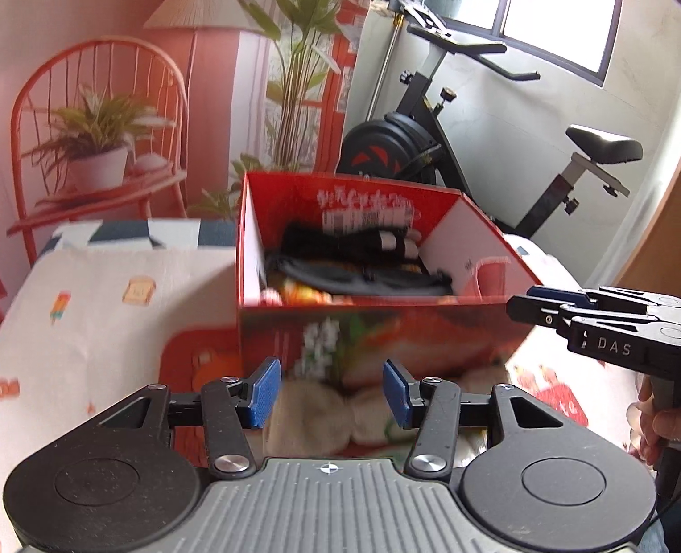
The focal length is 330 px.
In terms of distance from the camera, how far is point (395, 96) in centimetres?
135.2

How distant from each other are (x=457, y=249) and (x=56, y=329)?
54.0cm

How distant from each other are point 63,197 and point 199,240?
41.1cm

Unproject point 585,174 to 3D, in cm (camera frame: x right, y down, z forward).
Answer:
(89.1, -37.5, 93.1)

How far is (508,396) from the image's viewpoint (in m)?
0.086

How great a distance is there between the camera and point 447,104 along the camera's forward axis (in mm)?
1241

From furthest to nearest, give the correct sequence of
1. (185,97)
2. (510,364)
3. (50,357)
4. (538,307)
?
(185,97) → (510,364) → (50,357) → (538,307)

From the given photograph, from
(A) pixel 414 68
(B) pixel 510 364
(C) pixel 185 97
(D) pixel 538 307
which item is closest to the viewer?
(D) pixel 538 307

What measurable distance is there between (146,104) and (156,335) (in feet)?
1.766

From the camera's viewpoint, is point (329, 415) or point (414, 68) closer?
point (329, 415)

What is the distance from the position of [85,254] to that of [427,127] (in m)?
1.081

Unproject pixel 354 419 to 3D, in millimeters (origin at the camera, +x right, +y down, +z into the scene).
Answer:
(13, 128, 282)

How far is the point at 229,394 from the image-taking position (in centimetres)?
9.4

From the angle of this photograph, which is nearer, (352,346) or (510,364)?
(352,346)

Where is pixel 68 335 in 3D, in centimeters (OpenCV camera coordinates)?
(-31.9, 6.7, 29.1)

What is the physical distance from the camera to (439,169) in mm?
1100

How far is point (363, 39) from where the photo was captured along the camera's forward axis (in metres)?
1.169

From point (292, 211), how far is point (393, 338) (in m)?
0.234

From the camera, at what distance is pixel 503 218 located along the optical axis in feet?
3.989

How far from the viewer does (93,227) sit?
17.99 inches

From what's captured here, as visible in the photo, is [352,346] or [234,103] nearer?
[352,346]

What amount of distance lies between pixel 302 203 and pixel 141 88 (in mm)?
486

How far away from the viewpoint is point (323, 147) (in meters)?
0.987
